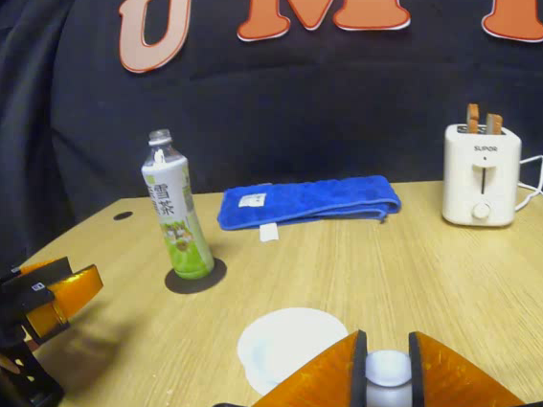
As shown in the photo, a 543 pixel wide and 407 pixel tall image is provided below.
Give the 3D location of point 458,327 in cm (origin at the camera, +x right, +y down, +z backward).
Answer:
(16.6, 13.9, -22.9)

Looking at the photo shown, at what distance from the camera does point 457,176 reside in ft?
1.366

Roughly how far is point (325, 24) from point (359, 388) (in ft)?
2.226

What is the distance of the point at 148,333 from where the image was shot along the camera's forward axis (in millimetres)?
316

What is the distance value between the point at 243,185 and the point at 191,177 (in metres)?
0.151

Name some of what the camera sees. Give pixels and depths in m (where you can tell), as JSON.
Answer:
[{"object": "cream toaster", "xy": [480, 174], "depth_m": 0.388}, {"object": "folded blue towel", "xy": [309, 202], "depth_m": 0.591}, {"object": "coaster", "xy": [200, 283], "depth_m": 0.411}, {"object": "white disc", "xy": [281, 343]}, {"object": "bottle", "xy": [177, 211], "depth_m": 0.392}]

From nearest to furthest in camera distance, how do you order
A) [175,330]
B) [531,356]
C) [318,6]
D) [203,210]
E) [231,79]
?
[531,356]
[175,330]
[318,6]
[231,79]
[203,210]

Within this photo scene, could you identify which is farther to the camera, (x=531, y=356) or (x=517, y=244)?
(x=517, y=244)

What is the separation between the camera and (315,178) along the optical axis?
71.3 cm

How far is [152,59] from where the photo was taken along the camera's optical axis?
2.218 ft

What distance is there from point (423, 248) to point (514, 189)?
195 mm

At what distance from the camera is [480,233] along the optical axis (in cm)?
39.6

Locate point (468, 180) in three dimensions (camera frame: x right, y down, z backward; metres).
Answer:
(0.302, -0.042, -0.402)

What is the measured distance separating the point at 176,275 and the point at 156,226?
0.254 meters

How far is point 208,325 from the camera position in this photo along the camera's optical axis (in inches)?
12.60

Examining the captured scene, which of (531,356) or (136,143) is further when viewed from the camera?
(136,143)

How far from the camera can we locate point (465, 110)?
0.544 metres

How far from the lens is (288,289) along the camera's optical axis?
0.365 meters
